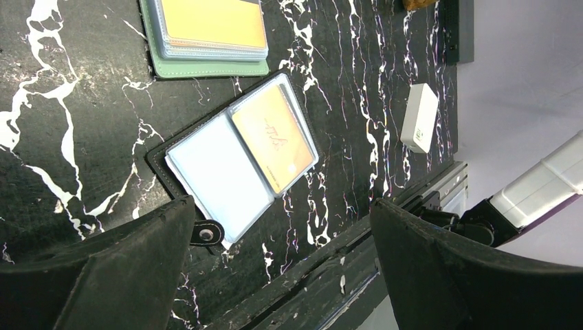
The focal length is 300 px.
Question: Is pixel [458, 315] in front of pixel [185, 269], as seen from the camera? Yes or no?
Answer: Yes

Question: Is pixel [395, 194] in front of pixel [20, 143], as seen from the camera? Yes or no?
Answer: No

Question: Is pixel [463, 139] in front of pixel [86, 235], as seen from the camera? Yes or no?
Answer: No

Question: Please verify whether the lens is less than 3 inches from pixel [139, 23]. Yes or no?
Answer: No

